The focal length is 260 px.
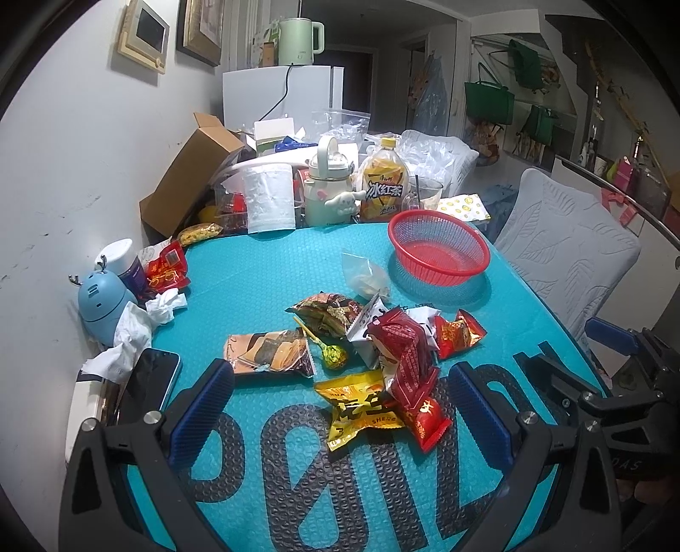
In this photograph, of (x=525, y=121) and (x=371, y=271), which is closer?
(x=371, y=271)

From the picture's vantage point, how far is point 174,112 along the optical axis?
51.7 cm

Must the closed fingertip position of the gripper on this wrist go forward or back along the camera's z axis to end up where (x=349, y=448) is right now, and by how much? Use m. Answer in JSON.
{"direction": "forward", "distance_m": 0.081}

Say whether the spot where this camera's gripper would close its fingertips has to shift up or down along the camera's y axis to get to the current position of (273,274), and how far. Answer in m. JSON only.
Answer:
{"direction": "up", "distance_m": 0.054}

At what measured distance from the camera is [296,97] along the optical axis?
0.85 meters

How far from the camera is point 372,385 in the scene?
23.9 centimetres

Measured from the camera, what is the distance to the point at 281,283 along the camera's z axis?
1.275 ft

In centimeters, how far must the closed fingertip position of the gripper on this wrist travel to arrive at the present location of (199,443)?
8.0

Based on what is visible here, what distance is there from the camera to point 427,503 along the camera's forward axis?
163mm

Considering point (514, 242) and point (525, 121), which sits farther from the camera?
point (525, 121)

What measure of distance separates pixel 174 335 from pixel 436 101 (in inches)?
95.14

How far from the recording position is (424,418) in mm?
205

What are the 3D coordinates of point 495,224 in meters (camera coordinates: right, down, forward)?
(1.057, -0.425, 1.496)

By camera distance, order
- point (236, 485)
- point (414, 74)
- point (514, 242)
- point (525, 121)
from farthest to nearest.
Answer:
point (414, 74), point (525, 121), point (514, 242), point (236, 485)

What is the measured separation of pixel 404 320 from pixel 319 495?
18.8 cm

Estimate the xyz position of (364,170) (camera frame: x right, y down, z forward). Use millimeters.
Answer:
(51, -236, 489)

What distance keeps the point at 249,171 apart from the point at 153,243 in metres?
0.28

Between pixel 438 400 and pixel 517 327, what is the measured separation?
0.20 metres

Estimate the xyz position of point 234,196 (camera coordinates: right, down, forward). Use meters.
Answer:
(-0.213, -0.185, 0.479)

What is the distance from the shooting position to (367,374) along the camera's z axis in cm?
25.1

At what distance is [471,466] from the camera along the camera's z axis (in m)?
0.19

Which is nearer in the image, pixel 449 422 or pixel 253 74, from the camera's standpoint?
pixel 449 422

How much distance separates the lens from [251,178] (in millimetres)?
443

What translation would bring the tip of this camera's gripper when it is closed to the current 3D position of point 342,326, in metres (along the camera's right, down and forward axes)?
(0.004, 0.006, 0.139)

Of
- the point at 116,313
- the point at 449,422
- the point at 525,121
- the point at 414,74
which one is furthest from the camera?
the point at 414,74

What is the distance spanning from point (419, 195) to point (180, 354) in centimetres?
52.5

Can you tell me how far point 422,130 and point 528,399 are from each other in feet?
7.75
